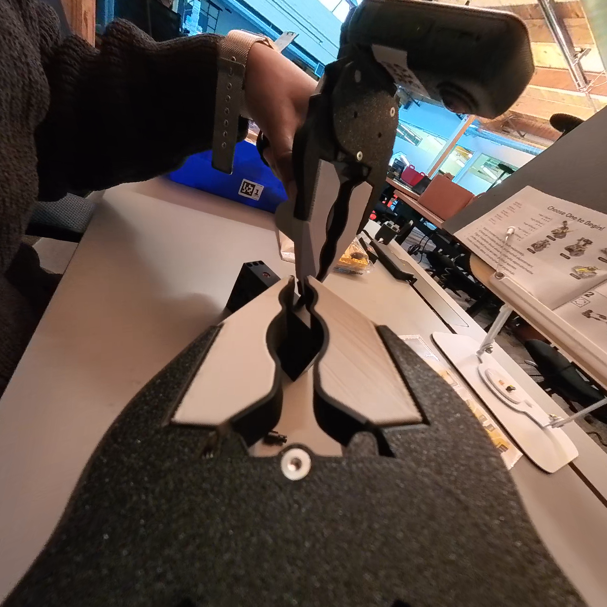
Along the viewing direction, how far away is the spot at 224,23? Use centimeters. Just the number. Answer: 455.2
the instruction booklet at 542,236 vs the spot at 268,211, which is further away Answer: spot at 268,211
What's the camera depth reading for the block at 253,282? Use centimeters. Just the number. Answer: 23.3
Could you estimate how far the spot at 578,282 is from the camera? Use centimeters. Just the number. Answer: 31.0
